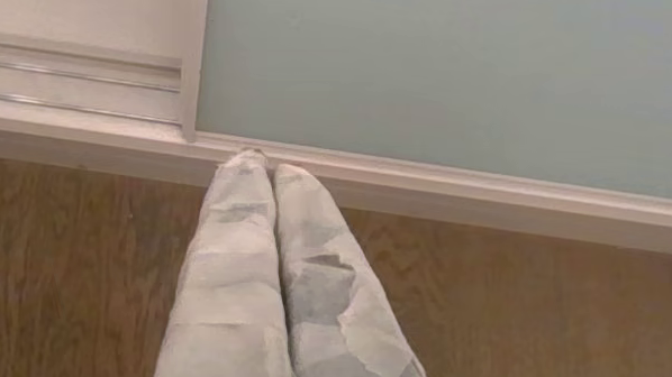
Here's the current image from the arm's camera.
| lens-to-spot at pixel x=275, y=112 distance | 26 in. |
| the spot at pixel x=598, y=228 observed depth | 32 in. |
| depth of the spot at pixel x=11, y=304 | 26 in. |
| depth to the spot at pixel x=474, y=153 | 28 in. |
| the spot at pixel x=551, y=300 observed depth | 32 in. |
| measured depth of the spot at pixel x=178, y=241 | 29 in. |
